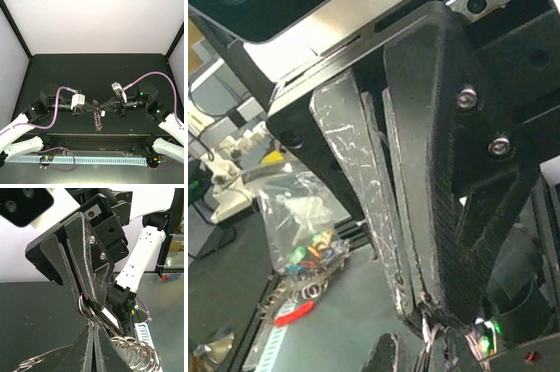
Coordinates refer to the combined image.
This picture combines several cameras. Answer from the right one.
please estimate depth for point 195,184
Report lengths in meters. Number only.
3.664
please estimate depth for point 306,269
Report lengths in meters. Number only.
0.908
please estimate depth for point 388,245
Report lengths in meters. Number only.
0.116
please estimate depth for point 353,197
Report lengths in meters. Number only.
0.198
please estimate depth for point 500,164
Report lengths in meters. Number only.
0.152
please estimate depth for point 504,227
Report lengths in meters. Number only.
0.142
